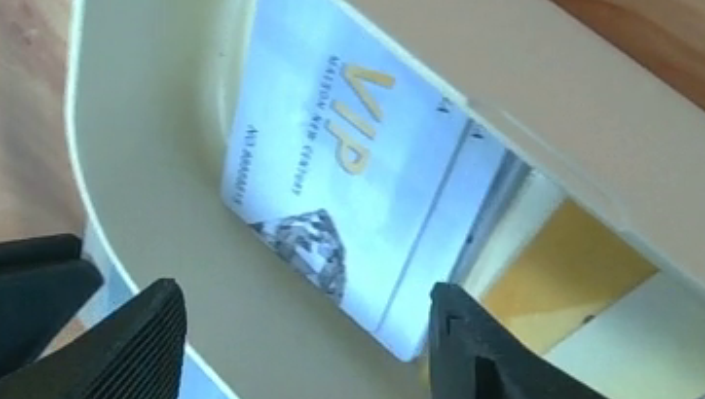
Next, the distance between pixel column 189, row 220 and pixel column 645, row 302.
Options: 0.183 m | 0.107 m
0.107 m
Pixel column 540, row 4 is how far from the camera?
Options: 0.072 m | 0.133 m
0.133 m
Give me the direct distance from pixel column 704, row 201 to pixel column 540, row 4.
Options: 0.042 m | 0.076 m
0.042 m
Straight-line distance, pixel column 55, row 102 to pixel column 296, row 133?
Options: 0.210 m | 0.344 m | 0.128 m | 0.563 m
0.128 m
